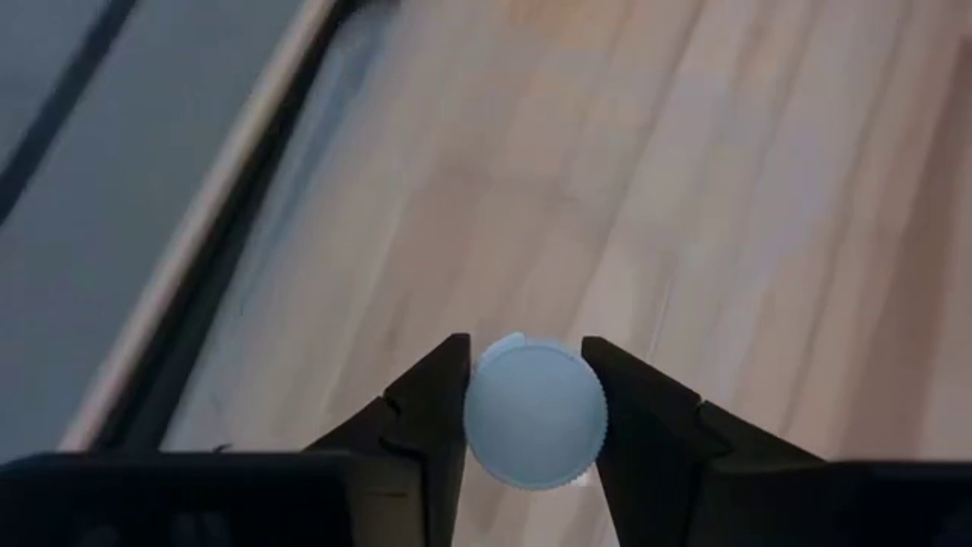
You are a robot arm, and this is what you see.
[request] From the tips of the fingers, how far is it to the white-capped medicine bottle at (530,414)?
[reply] 2.5 cm.
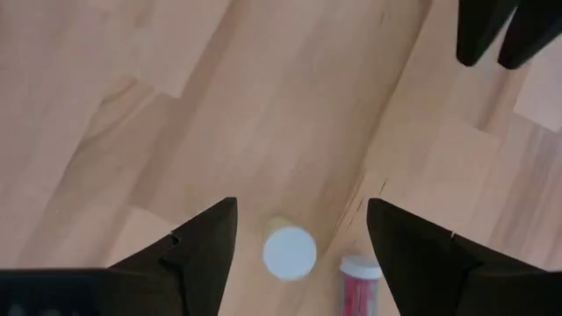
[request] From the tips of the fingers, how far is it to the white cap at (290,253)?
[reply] 3.6 cm.
